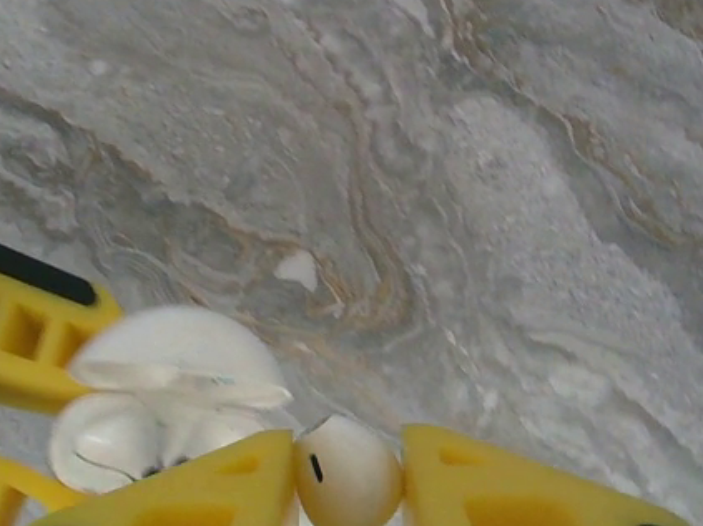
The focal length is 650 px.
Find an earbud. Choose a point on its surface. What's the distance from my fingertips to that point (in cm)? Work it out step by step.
Where the fingertips would meet: pixel (350, 459), depth ≈ 9.4 cm
Earbud: pixel (349, 475), depth ≈ 8.6 cm
Ahead = object depth − fingertip depth = 8.6 − 9.4 = -0.8 cm
Right of the fingertips ≈ 0.0 cm
Down from the fingertips ≈ -0.1 cm
Total distance = √(ahead² + right² + down²) = √((-0.8)² + 0.0² + (-0.1)²) = 0.8 cm
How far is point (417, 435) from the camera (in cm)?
8.7
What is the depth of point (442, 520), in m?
0.065
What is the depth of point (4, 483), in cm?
13.4
